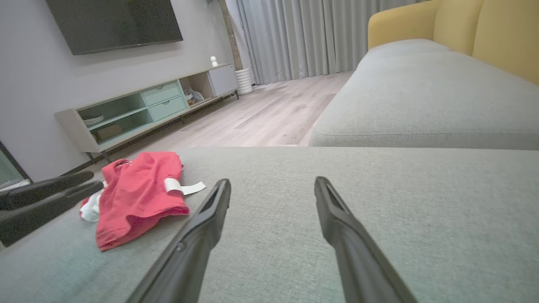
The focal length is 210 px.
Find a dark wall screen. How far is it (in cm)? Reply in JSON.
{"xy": [114, 20], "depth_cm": 183.1}
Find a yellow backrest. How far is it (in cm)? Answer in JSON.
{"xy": [484, 33], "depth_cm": 91.6}
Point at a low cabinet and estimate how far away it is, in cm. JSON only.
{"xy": [147, 110], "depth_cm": 195.8}
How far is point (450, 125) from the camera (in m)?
0.411
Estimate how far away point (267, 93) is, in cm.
300.0
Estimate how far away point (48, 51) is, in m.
1.534
